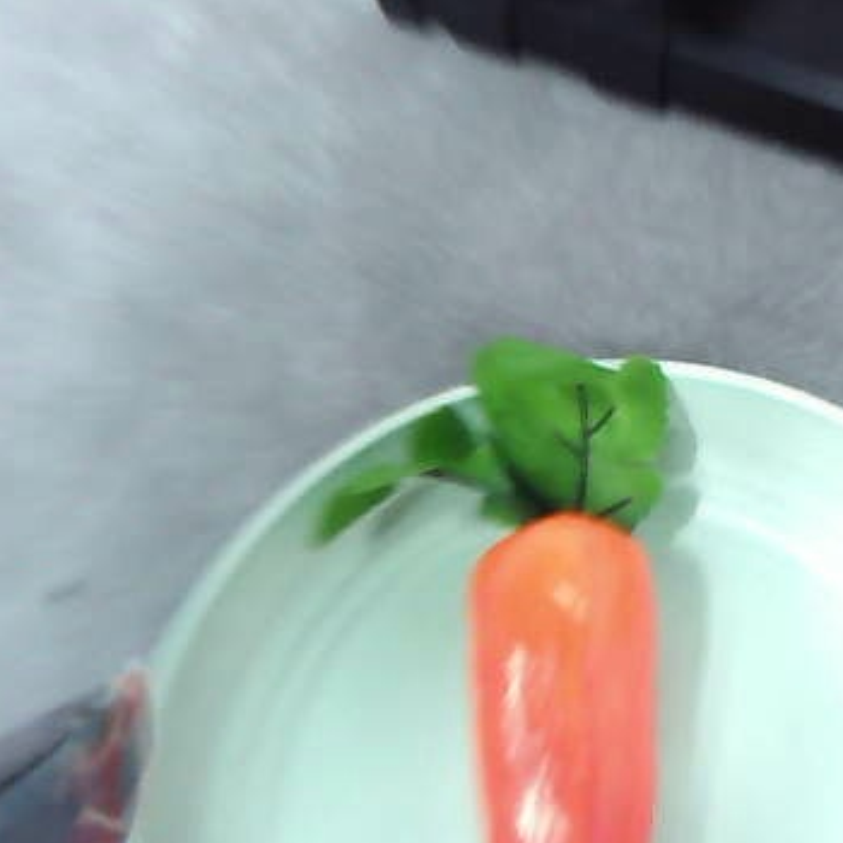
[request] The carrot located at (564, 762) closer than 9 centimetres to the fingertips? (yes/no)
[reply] yes
